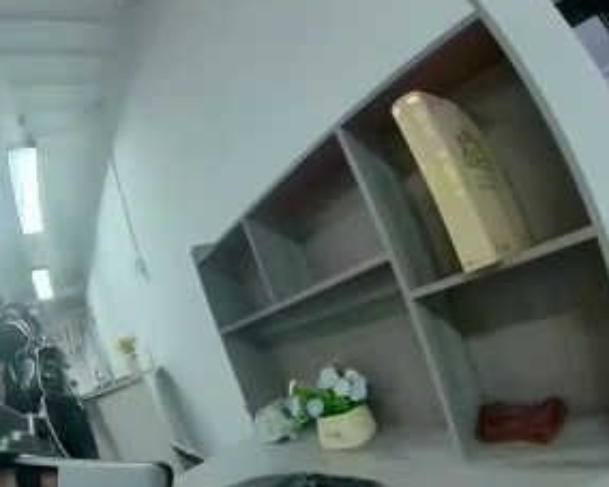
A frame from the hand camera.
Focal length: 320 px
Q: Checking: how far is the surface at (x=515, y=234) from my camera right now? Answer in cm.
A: 39.2
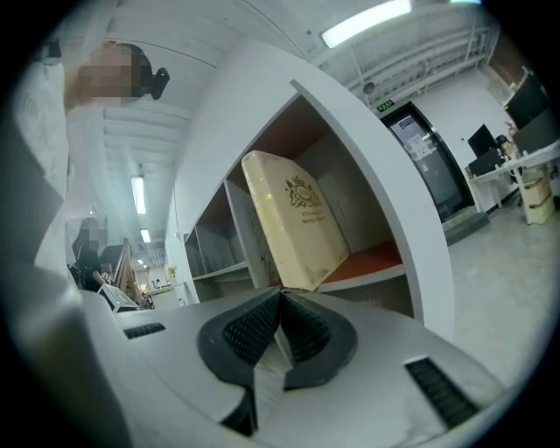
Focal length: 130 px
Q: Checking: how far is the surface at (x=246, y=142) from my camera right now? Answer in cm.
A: 46.5
